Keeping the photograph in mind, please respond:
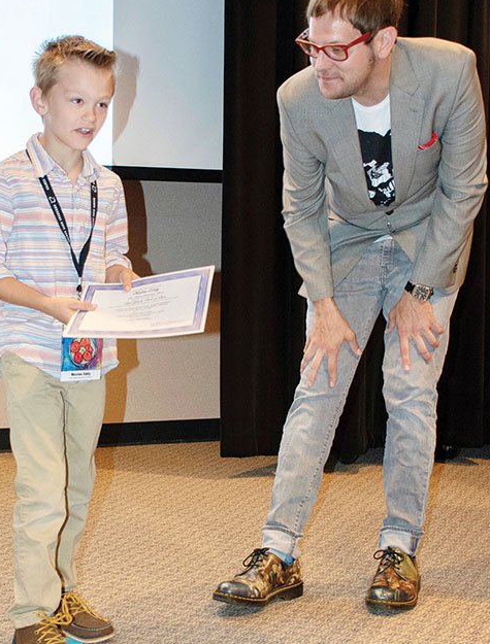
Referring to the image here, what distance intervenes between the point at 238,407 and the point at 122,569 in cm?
130

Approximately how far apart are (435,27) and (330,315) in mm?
1892

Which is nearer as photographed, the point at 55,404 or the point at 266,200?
the point at 55,404

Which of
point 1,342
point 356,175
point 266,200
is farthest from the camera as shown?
point 266,200

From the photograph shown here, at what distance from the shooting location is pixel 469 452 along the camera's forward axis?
3.80 metres

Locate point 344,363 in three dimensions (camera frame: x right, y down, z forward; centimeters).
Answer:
(23, 10, 217)

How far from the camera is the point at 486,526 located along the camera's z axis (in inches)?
110

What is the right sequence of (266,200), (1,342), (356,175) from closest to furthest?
(1,342) < (356,175) < (266,200)

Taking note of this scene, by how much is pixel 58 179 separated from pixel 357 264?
2.49 ft

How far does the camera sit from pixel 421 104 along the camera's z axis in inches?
79.1

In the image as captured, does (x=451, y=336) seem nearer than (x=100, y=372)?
No

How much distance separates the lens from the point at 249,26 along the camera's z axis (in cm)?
339

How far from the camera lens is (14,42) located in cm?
330

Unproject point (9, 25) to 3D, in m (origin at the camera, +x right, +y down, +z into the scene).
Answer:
(-0.82, -1.04, 3.29)

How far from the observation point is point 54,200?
1779mm

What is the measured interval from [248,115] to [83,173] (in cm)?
169

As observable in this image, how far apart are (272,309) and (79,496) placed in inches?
69.3

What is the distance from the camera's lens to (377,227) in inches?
85.8

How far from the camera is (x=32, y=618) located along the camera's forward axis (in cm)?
177

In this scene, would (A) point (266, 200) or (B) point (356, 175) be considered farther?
(A) point (266, 200)

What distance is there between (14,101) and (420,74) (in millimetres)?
1774

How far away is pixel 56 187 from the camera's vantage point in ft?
5.89

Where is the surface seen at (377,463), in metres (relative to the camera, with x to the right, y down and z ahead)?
(0.50, 0.54, 3.56)
